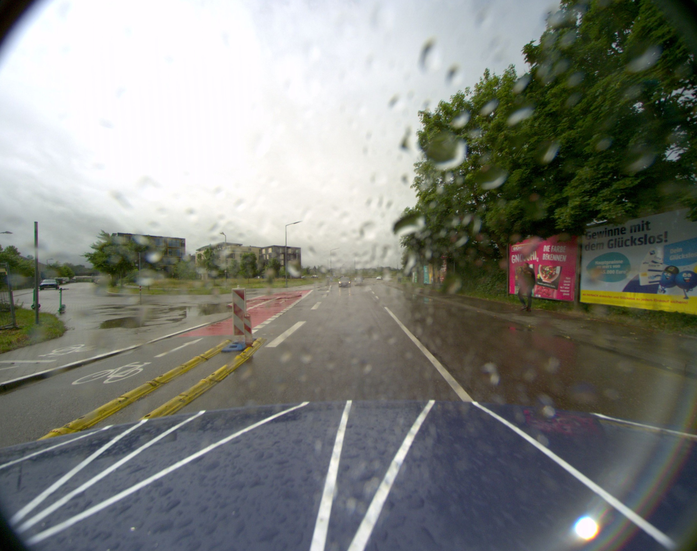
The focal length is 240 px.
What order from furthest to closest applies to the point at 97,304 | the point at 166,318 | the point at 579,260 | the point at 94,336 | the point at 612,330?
1. the point at 97,304
2. the point at 166,318
3. the point at 579,260
4. the point at 94,336
5. the point at 612,330

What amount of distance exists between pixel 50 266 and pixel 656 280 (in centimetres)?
12755

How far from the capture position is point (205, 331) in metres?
7.90

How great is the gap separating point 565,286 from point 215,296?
23424mm

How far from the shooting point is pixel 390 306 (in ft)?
41.9

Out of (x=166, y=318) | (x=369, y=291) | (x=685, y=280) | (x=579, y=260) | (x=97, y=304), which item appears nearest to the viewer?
(x=685, y=280)

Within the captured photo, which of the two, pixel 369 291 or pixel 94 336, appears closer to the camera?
pixel 94 336

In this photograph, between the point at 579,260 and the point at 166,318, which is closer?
the point at 579,260

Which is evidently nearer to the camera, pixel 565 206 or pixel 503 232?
pixel 565 206

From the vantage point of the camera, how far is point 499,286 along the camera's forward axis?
13103mm

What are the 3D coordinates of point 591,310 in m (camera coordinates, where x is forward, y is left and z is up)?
(8.21, -8.10, -1.07)

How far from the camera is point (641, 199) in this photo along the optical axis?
5325 millimetres

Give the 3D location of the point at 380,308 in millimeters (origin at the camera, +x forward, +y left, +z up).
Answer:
(11767, -1488, -1447)

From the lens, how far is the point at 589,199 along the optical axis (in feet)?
19.3

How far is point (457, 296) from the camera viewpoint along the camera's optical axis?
16.7m

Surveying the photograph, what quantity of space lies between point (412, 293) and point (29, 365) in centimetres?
2012

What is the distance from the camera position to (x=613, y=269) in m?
7.36

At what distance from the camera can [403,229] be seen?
16504 mm

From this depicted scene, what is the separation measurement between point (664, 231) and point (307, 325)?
988 cm

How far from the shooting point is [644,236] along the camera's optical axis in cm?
658

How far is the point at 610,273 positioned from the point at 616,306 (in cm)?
101

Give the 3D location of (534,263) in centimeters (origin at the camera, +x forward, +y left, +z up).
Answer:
(1058, -800, 62)

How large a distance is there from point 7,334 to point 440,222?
18.4 meters
